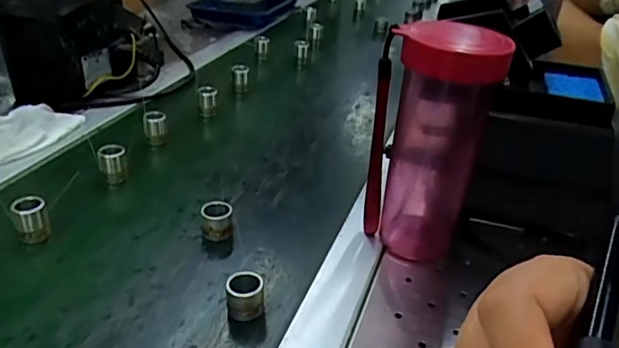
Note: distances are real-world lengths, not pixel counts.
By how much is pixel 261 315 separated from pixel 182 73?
0.540m

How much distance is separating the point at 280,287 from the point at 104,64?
462 mm

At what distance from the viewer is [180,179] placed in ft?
1.755

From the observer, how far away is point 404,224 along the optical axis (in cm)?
45.1

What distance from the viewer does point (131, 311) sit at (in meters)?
0.364

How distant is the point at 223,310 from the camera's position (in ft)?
1.184

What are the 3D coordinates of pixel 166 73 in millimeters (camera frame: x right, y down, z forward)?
(-214, -150, 821)

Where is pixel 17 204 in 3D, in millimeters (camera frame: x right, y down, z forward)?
(-221, 23, 417)

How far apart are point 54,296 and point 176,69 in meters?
0.515

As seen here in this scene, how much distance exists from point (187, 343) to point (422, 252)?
18.9 cm

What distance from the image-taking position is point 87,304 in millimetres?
365

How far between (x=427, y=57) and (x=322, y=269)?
17.1cm

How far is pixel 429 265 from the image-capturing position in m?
0.405

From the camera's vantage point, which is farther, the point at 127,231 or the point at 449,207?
the point at 449,207

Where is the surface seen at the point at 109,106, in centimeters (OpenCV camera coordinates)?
(-24.7, -8.3, 67.9)

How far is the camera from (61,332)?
0.344 metres

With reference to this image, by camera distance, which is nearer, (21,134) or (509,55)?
(509,55)

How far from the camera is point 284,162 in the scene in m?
0.559

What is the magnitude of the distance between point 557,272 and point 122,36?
0.667 m

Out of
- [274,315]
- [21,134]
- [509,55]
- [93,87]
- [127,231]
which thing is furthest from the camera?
[93,87]

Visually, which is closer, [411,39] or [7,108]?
[411,39]

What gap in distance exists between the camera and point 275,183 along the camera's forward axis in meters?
0.516

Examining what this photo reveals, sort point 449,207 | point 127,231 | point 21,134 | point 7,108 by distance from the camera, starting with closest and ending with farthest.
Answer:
point 127,231
point 449,207
point 21,134
point 7,108
